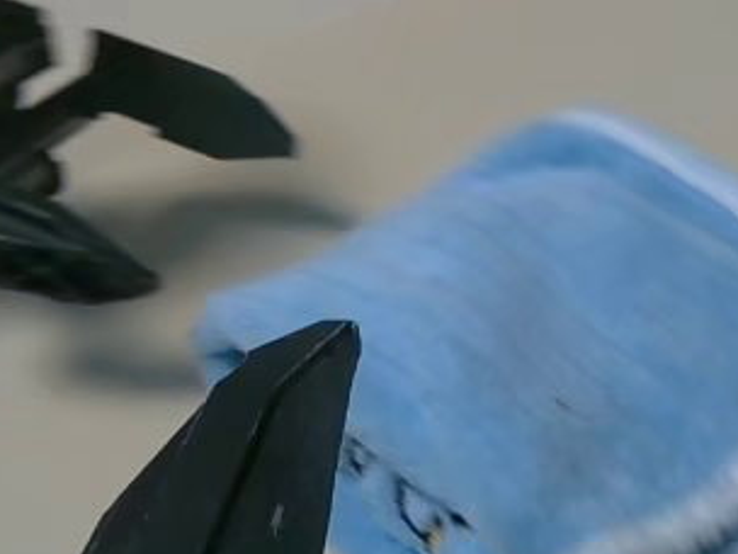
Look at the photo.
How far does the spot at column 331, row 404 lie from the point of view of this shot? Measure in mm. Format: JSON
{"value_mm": 116}
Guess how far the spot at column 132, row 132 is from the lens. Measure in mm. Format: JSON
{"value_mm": 400}
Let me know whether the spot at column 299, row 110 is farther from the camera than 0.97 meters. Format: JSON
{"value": false}
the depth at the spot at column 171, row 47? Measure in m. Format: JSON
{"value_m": 0.464}
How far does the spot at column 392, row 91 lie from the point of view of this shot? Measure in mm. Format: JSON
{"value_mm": 388}
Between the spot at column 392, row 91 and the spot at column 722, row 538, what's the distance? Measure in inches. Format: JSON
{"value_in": 10.1}
